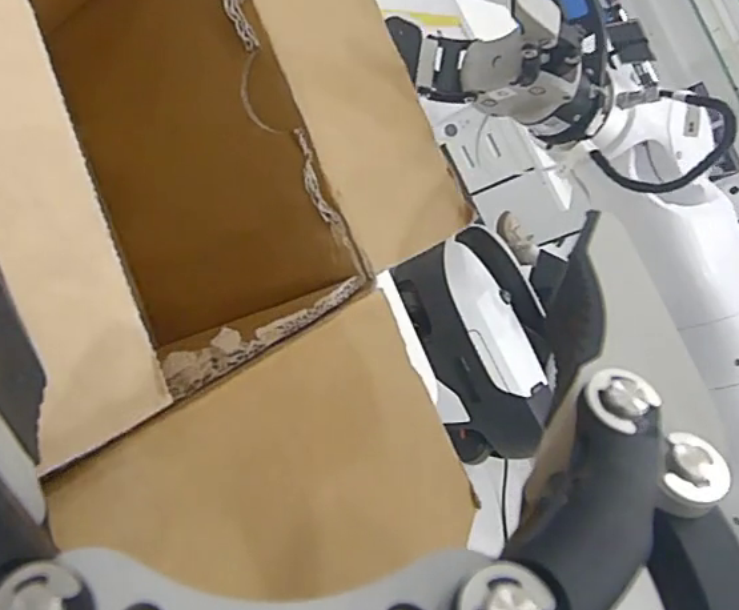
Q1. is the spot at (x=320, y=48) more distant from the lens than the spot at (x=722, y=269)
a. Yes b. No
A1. b

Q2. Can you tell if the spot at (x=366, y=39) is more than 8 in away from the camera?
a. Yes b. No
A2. a

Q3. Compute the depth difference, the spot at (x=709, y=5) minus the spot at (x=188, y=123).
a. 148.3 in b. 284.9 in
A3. b

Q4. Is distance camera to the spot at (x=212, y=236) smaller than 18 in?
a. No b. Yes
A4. b

